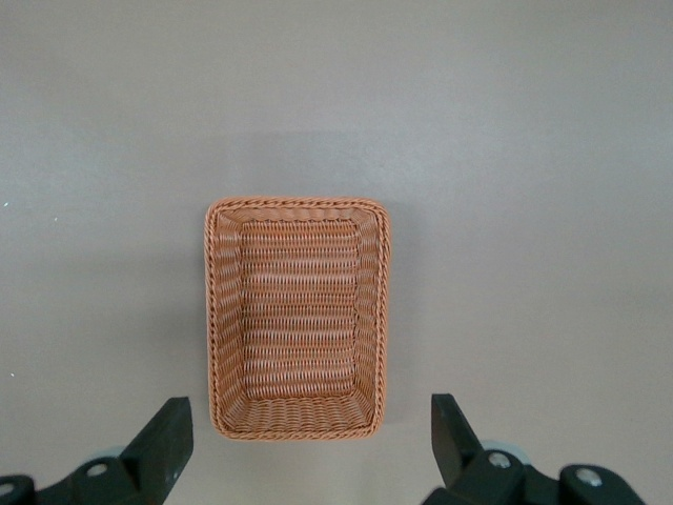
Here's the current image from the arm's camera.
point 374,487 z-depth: 25.6 in
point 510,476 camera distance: 3.8 in
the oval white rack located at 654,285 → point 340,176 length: Not in the image
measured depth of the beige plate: Not in this picture
